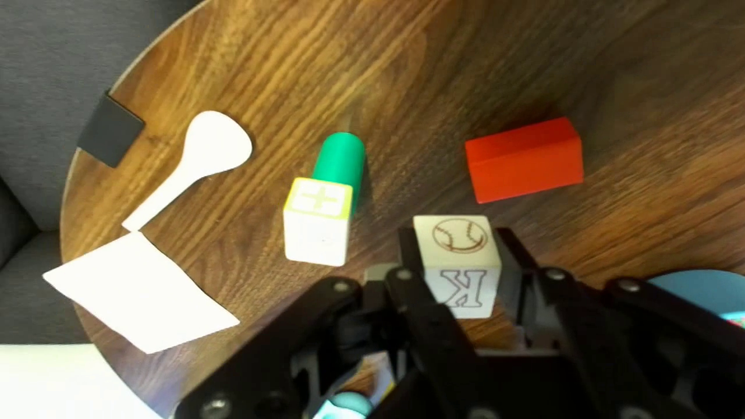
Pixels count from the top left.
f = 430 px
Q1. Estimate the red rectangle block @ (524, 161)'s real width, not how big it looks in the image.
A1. 3.9 centimetres

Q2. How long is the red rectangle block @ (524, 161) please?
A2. Best guess, 5.9 centimetres.

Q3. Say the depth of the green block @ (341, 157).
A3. 24.4 centimetres, roughly.

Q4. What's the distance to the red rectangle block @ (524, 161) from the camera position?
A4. The depth is 23.4 centimetres.

